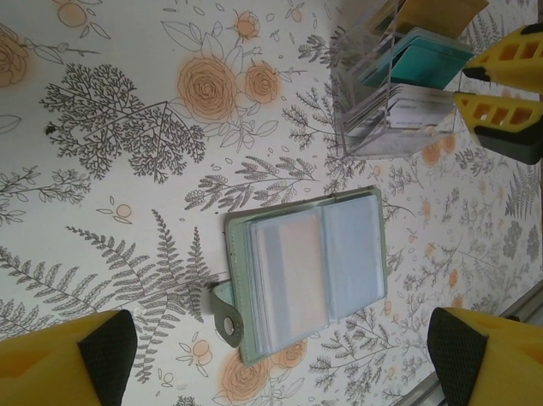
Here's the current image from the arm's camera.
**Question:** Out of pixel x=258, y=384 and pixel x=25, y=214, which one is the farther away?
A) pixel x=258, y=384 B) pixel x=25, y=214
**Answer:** A)

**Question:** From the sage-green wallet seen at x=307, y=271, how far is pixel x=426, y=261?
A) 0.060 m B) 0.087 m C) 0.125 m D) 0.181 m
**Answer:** D)

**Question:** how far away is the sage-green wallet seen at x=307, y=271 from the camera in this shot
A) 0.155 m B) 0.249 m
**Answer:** B)

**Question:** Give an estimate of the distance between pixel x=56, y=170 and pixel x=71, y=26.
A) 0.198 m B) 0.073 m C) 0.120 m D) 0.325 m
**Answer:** B)

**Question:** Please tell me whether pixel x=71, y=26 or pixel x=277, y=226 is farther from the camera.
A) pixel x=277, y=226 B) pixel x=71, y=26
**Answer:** A)

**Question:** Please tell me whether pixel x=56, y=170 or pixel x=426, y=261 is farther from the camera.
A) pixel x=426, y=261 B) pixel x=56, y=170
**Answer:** A)

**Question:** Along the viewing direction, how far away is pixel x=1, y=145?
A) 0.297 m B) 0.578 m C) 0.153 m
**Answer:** C)

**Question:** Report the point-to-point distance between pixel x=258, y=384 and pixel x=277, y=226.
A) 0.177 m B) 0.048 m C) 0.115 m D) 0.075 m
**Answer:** C)

